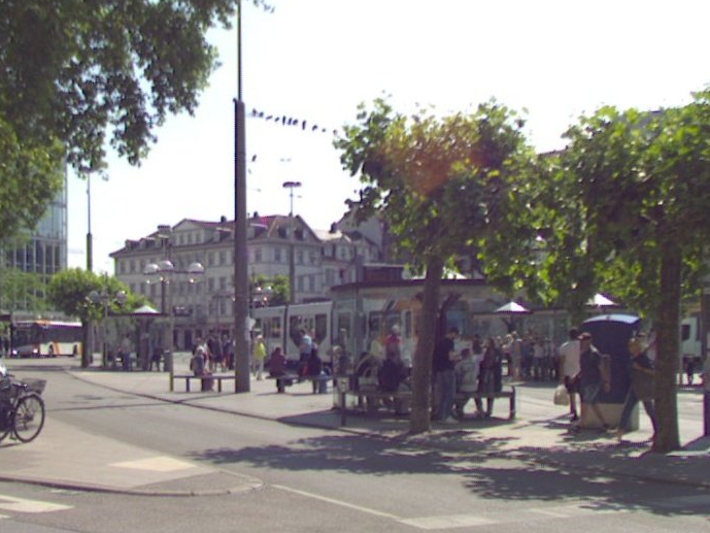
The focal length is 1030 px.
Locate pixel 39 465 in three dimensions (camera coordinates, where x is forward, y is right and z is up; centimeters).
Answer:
(1252, -399, -245)

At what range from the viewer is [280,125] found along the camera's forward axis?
30.0 metres

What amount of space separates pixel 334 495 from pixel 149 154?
64.9 ft

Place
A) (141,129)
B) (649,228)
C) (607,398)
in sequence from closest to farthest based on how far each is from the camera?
(649,228) → (607,398) → (141,129)

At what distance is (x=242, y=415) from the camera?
22.3m

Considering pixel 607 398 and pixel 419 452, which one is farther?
pixel 607 398

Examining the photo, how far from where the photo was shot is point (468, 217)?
16.3 metres

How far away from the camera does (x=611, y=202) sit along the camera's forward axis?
14529mm

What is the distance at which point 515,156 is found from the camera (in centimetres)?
1769

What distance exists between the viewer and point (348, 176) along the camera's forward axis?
18800 millimetres

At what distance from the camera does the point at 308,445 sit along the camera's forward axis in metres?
16.3

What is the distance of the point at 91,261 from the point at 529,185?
163 ft

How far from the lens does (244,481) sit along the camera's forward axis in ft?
37.5

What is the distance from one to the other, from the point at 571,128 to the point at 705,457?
5.00 metres

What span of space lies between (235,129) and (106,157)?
375 centimetres

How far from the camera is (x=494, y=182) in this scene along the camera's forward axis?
17.5 meters

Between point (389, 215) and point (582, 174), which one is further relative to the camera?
point (389, 215)

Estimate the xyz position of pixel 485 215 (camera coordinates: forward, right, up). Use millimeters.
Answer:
(15829, 1888, 721)

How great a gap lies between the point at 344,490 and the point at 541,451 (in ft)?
17.7

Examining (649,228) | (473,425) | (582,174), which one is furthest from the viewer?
(473,425)

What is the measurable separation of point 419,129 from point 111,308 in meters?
37.0

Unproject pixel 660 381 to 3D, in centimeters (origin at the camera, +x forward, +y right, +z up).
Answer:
(1718, 475, -180)

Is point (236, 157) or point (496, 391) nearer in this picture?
point (496, 391)
